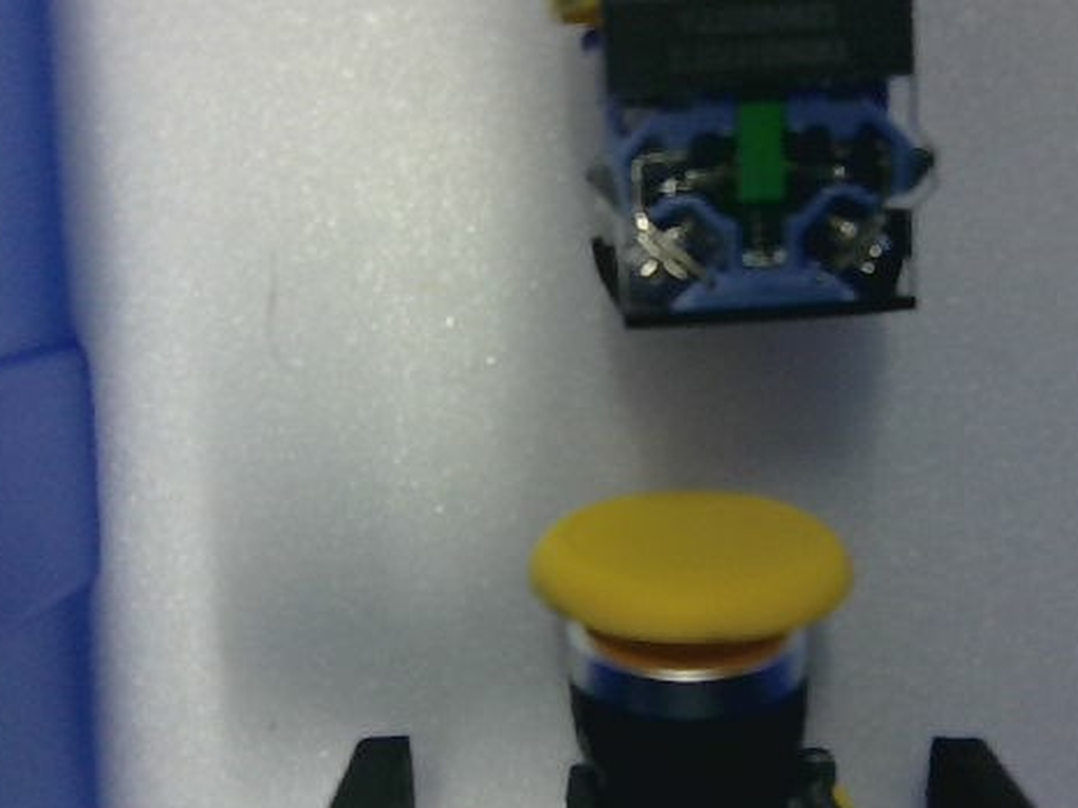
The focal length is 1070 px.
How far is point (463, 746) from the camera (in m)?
0.16
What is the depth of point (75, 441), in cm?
14.4
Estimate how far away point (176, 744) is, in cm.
15.6
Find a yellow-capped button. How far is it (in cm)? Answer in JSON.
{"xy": [665, 568], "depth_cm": 12.9}
